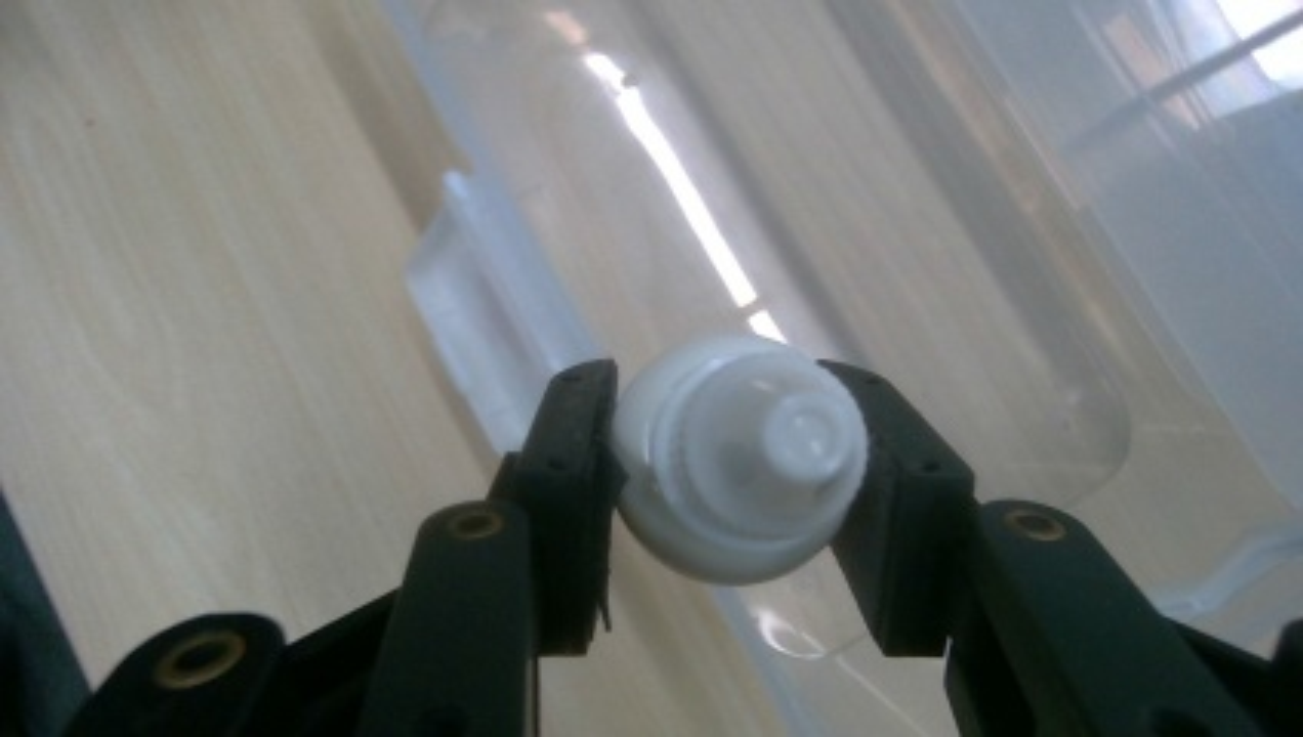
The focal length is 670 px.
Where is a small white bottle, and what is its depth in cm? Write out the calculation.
Position in the image: (739, 434)
Opposite edges: (629, 472), (867, 444)
Span in the image = sqrt((867 - 629)^2 + (472 - 444)^2) = 240 px
Physical span: about 2.9 cm
Depth = focal length * physical span / span in the image = 670 * 2.9 / 240 = 8.1 cm
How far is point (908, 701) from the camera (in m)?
0.250
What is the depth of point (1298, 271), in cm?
27.8
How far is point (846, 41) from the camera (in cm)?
28.1
